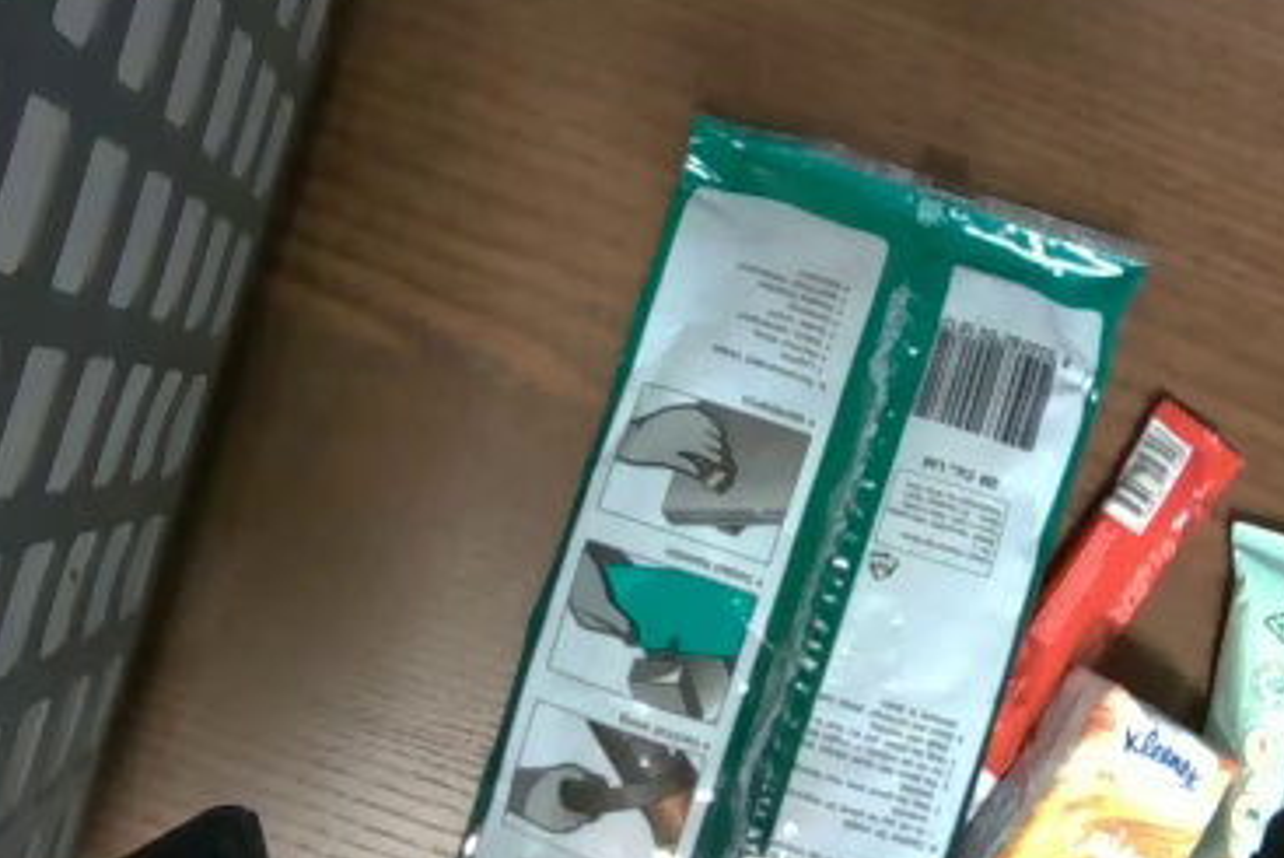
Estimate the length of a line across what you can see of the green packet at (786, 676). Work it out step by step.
True size ≈ 13.1 cm
Edges: (545, 597), (984, 741)
Apparent size = √((984 − 545)² + (741 − 597)²) = 462 px
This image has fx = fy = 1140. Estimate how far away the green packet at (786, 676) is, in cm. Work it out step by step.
Depth = focal length × true size ÷ apparent size = 1140 × 13.1 ÷ 462 = 32.3 cm
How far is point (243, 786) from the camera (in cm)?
32.9
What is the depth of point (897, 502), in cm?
32.4
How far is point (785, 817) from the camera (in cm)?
32.0
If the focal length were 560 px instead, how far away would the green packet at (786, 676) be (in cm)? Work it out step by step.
Depth = focal length × true size ÷ apparent size = 560 × 13.1 ÷ 462 = 15.9 cm
